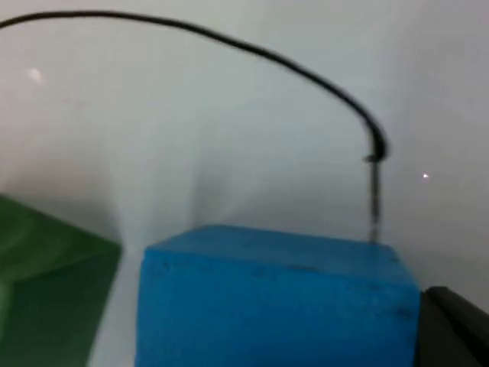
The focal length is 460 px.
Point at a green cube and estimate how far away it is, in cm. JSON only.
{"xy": [46, 284], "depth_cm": 11.1}
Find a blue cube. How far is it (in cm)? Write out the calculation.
Pixel: (275, 299)
Opposite edges: (138, 296), (419, 296)
Apparent size = 419 − 138 = 281 px
Actual size ≈ 5.6 cm
Depth = focal length × actual size ÷ apparent size = 460 × 5.6 ÷ 281 = 9.2 cm
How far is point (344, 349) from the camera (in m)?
0.09
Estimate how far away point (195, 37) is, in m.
0.14
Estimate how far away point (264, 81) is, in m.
0.13
